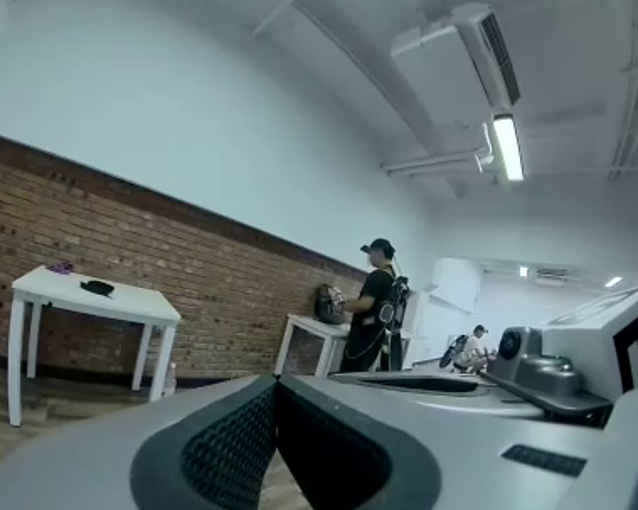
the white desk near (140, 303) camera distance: 1.1 meters
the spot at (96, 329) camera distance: 1.3 meters
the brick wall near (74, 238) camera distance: 1.1 meters
